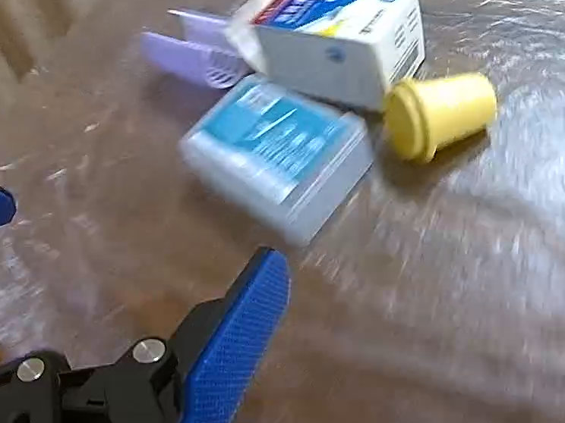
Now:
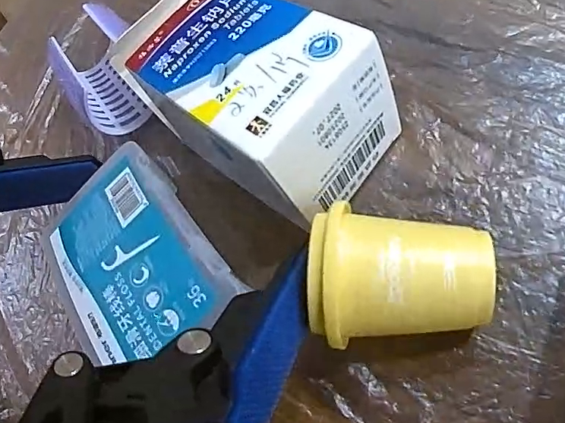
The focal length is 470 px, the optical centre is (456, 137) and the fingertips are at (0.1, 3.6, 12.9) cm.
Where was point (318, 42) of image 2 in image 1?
out of view
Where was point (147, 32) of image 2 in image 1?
[260, 7]
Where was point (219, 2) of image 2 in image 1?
out of view
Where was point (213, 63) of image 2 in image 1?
[323, 12]
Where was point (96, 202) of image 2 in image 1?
[232, 110]
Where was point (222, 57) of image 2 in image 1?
[328, 8]
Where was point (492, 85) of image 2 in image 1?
[472, 31]
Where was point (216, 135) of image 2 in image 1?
[338, 41]
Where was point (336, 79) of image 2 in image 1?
[400, 12]
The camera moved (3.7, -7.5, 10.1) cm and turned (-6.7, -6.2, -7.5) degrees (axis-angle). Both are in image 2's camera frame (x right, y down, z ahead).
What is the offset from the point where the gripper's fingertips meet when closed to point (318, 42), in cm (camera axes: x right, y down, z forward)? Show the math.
Match in image 1: out of view, so can't triangulate
Estimated depth ≈ 12.2 cm
Right of the camera ≈ -3.7 cm
Down from the camera ≈ -2.6 cm
Offset = (right, down, depth) - fingertips = (-3.7, -2.6, 12.2) - (0.1, 3.6, 12.9) = (-3.8, -6.2, -0.7) cm
If I closed now, would that point be between the fingertips? no
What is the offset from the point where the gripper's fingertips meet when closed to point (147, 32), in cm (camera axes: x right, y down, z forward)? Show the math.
Match in image 1: (260, 7)
Lens distortion: too large to triangulate
Estimated depth ≈ 14.3 cm
Right of the camera ≈ -11.4 cm
Down from the camera ≈ -3.9 cm
Offset = (right, down, depth) - fingertips = (-11.4, -3.9, 14.3) - (0.1, 3.6, 12.9) = (-11.5, -7.5, 1.4) cm
If I closed now, would that point be between the fingertips? no
